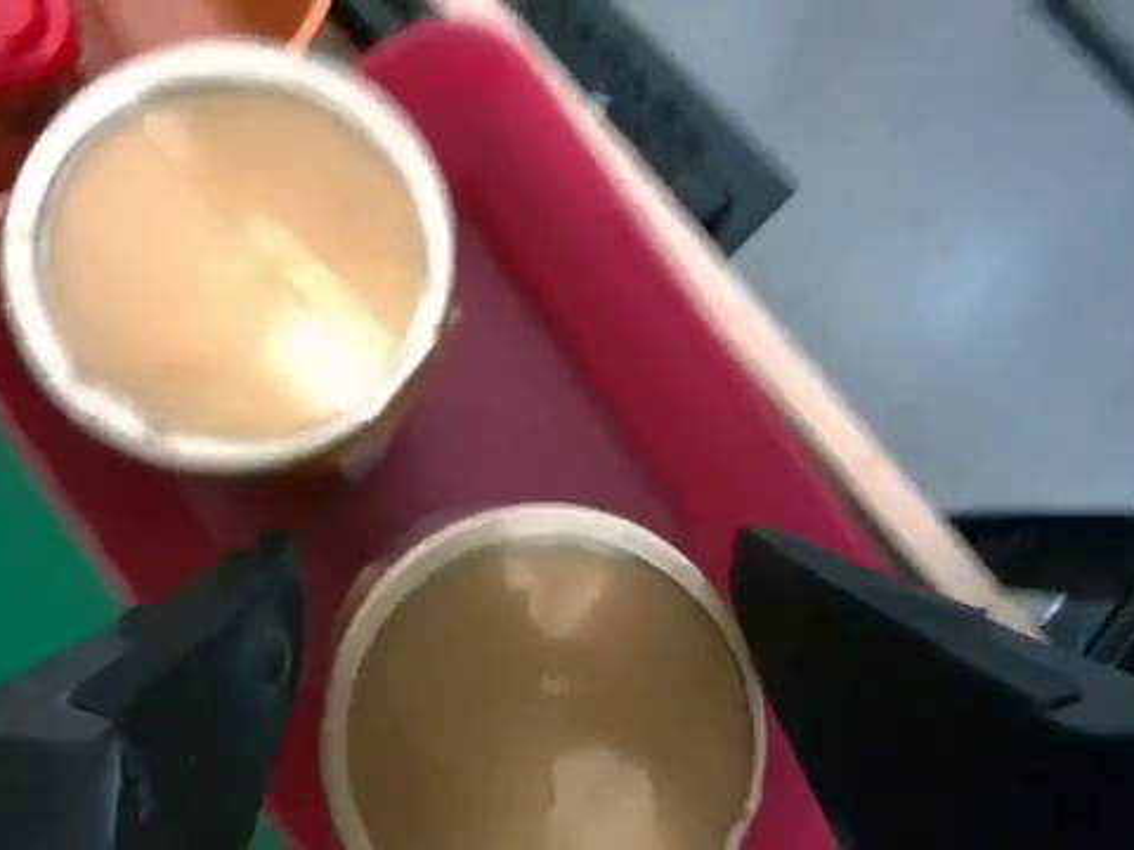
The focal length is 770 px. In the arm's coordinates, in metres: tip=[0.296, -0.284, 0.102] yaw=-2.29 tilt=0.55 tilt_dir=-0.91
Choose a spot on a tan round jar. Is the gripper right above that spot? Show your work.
Tan round jar: pixel (544, 685)
Where the gripper would land: (532, 560)
Gap right in the image ≈ -0.001 m
Gap up in the image ≈ -0.016 m
Image right, in the arm's axes = (cos(yaw), sin(yaw)) = (cos(-2.29), sin(-2.29)) = (-0.659, -0.752)
Image up, in the arm's axes = (-sin(yaw), cos(yaw)) = (0.752, -0.659)
Move = gap right * image right + gap up * image up = -0.001 * (-0.659, -0.752) + (-0.016) * (0.752, -0.659) = (-0.011, 0.011) m
Target = tip + move = (0.296, -0.284) + (-0.011, 0.011) = (0.285, -0.273) m
Length of the move = sqrt((-0.011)^2 + 0.011^2) = 0.016 m
Lined up (within 0.02 m)? 0.016 < 0.02, so yes
